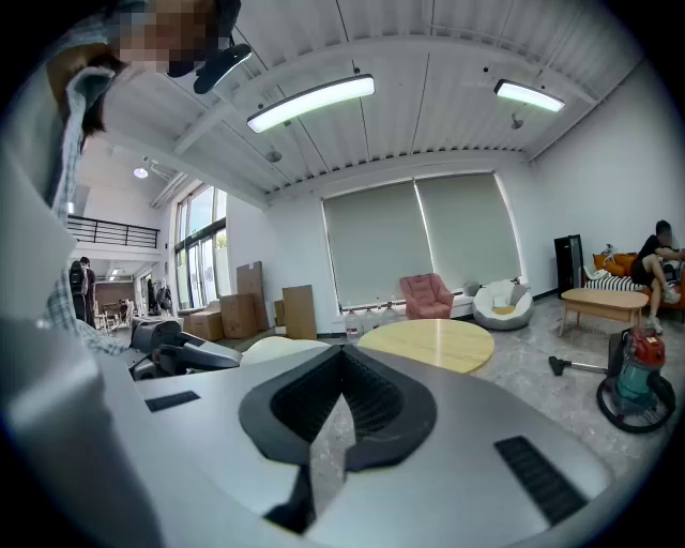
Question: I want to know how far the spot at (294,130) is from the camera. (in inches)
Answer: 61.1 inches

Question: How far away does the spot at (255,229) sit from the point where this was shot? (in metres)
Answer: 3.069 metres

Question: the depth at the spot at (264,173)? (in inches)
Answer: 90.1 inches

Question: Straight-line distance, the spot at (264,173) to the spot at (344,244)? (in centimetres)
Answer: 179.6 centimetres

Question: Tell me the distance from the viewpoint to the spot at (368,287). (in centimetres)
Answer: 266.6 centimetres

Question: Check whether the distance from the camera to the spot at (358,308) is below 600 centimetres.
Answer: yes

